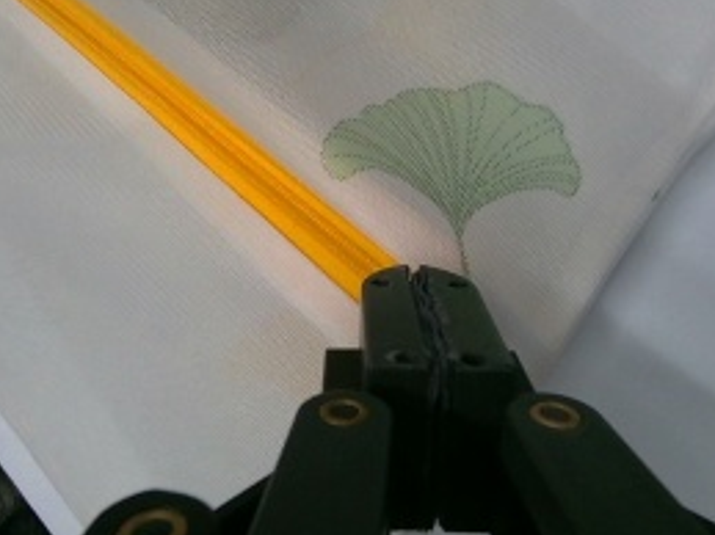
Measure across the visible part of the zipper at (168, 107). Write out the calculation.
Real size ~ 1.3 cm
Endpoints: (158, 120), (186, 86)
Apparent size = sqrt((186 - 158)**2 + (120 - 86)**2) = 44 px
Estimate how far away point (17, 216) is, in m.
0.180
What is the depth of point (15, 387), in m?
0.167
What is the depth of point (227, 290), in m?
0.150
